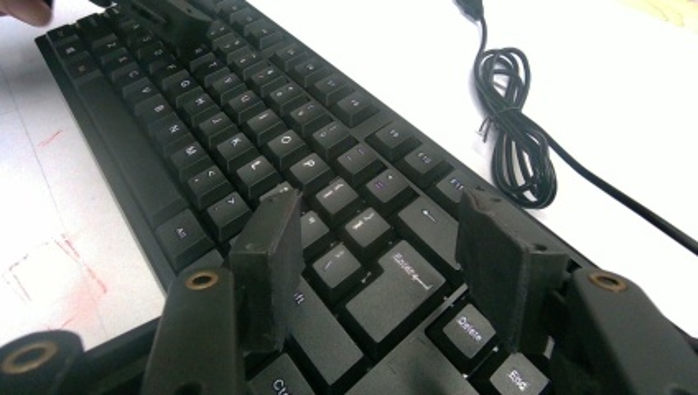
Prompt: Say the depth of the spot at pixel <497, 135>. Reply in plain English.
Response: The spot at pixel <497, 135> has a depth from the camera of 19.1 cm.

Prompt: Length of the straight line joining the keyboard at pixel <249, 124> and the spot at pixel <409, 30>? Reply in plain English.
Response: A string stretched from the keyboard at pixel <249, 124> to the spot at pixel <409, 30> would measure 14.9 cm.

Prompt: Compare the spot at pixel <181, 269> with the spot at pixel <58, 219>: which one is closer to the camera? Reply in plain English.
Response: Comparing how far the spot at pixel <181, 269> and the spot at pixel <58, 219> are from the camera, the nearer is the spot at pixel <181, 269>.

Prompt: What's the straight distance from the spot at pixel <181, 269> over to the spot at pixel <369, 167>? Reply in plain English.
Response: The spot at pixel <181, 269> and the spot at pixel <369, 167> are 8.5 cm apart.

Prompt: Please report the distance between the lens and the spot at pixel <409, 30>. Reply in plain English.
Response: The camera sees the spot at pixel <409, 30> at a depth of 25.5 cm.

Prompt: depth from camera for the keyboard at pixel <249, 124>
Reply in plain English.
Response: The estimated depth of the keyboard at pixel <249, 124> from the camera is 17.2 cm.

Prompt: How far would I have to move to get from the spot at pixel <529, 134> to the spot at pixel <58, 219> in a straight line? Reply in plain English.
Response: Going straight from the spot at pixel <529, 134> to the spot at pixel <58, 219> covers 22.8 cm.

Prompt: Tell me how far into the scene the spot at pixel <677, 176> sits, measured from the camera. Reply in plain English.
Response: Looking through the camera, the spot at pixel <677, 176> is about 17.8 cm away.

